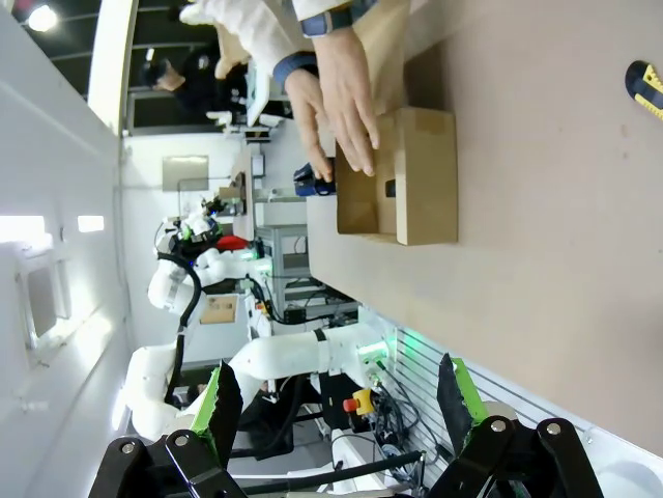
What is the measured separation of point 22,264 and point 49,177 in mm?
1044

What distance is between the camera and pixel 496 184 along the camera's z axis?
1.386 feet

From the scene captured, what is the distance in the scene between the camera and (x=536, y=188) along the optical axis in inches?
14.34

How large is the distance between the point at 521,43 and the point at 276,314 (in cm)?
227.9

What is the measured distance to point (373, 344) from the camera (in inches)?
39.19

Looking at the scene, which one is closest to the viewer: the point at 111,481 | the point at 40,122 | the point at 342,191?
the point at 111,481

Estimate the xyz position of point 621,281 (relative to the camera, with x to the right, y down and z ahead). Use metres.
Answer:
(0.264, 0.021, 0.272)

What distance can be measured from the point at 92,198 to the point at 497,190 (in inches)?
195.66

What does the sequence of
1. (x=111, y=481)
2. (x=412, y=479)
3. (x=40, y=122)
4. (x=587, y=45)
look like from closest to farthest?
(x=111, y=481)
(x=587, y=45)
(x=412, y=479)
(x=40, y=122)

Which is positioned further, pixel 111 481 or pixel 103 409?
pixel 103 409

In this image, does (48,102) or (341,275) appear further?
(48,102)

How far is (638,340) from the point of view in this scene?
25.2cm

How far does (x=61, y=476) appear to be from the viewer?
6.630 ft

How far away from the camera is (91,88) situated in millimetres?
4974

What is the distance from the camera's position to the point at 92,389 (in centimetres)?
330.1

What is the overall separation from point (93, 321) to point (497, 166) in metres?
4.554

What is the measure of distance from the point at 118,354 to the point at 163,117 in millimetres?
3888

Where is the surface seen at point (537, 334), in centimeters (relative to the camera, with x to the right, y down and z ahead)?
(23.2, 8.5, 37.5)

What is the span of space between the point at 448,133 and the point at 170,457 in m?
0.494

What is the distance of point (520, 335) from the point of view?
40.2 centimetres

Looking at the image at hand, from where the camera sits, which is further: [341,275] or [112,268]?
[112,268]

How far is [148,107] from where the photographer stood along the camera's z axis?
218.53 inches

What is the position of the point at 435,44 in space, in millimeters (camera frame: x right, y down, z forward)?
(157, -322, 488)
